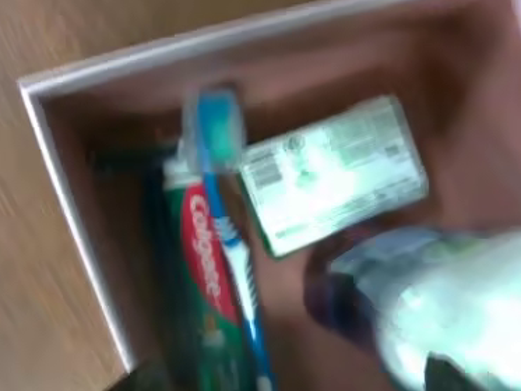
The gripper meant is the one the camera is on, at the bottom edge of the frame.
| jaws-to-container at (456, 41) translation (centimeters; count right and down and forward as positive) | 8.6, -5.9, 17.3 |
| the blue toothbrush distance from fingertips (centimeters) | 13.8 |
